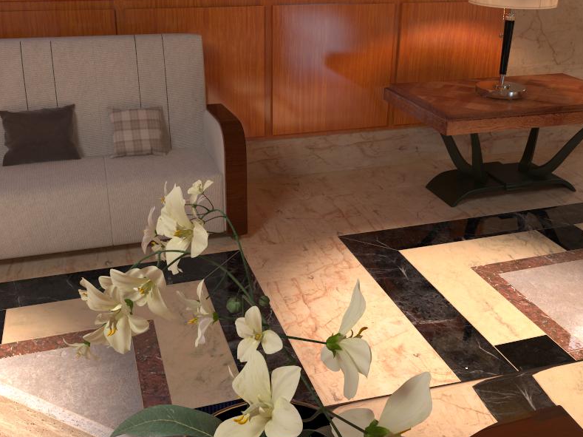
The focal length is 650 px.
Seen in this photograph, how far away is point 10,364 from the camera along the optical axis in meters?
2.38

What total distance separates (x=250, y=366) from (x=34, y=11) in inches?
118

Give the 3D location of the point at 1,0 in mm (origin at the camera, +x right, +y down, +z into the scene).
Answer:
(-1410, -1059, 3149)

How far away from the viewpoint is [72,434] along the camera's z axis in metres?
2.07

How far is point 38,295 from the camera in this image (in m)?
2.79

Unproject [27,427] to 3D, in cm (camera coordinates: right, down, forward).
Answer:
(-82, 65, 210)

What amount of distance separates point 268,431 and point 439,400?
2.94 ft

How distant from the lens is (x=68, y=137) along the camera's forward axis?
309cm

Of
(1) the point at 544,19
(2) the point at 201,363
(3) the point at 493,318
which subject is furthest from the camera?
(1) the point at 544,19

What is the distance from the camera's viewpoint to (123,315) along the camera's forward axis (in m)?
0.93

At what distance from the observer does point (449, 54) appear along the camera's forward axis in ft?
13.2

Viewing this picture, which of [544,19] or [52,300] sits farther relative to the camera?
[544,19]

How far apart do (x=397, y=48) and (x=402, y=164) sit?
0.78 metres

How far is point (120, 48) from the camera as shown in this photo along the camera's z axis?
3.16 m

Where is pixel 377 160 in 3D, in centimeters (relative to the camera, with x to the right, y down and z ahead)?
(56, -38, 423)

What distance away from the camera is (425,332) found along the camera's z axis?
2.58 meters

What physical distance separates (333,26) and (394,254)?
1.42m

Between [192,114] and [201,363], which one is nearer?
[201,363]

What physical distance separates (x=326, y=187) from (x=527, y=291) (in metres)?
1.42

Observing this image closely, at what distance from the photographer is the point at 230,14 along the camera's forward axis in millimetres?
3511

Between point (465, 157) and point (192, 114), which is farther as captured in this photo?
point (465, 157)

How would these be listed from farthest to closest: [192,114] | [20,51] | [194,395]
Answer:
[192,114], [20,51], [194,395]

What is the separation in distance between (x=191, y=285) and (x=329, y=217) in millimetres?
958
